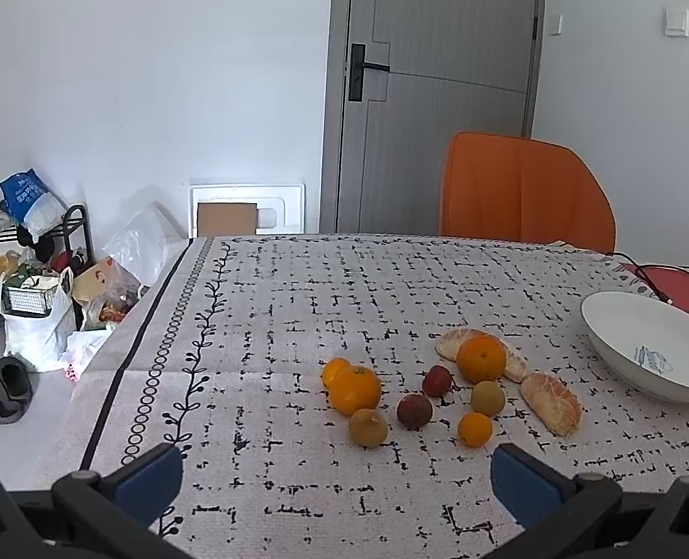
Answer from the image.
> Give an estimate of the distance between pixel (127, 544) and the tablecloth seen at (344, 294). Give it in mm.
About 459 mm.
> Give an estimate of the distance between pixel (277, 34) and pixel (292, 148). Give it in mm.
About 467 mm.
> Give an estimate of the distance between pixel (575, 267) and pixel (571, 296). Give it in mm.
About 113 mm.
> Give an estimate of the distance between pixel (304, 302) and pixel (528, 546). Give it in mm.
About 438 mm.
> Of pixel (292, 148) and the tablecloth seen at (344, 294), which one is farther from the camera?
Pixel (292, 148).
